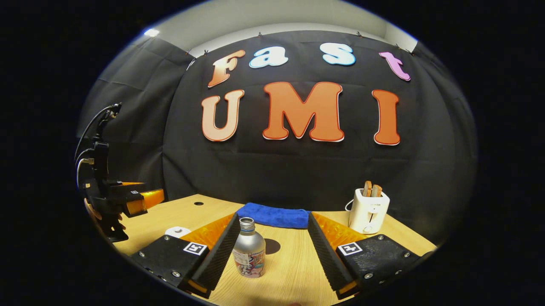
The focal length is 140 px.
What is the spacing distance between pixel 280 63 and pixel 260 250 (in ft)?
2.641

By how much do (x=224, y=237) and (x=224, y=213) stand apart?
1.708 feet

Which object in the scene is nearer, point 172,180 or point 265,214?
point 265,214

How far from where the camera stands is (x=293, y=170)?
57.4cm

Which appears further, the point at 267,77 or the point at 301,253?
the point at 267,77

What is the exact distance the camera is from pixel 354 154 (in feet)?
1.638

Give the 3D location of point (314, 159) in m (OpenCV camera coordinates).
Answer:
(0.168, 0.014, 0.548)

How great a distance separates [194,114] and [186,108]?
0.121m

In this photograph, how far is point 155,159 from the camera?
0.691 meters

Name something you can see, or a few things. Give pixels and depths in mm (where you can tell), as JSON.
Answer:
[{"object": "dark round coaster", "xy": [271, 246], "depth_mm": 328}, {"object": "wooden table", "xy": [294, 272]}, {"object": "white toaster", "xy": [368, 210], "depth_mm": 318}, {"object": "silver metal water bottle", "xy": [249, 247]}, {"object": "blue towel", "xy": [274, 216], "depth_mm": 499}]

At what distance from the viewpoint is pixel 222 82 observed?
64.6 centimetres

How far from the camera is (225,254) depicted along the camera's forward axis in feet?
0.265

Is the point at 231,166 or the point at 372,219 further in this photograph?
the point at 231,166

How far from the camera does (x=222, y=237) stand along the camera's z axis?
0.089 meters

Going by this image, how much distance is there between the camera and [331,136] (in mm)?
514

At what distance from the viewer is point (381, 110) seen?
436mm

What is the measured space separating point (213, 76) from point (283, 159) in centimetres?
73.6

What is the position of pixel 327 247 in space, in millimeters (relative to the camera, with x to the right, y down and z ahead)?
(40, 76, 74)
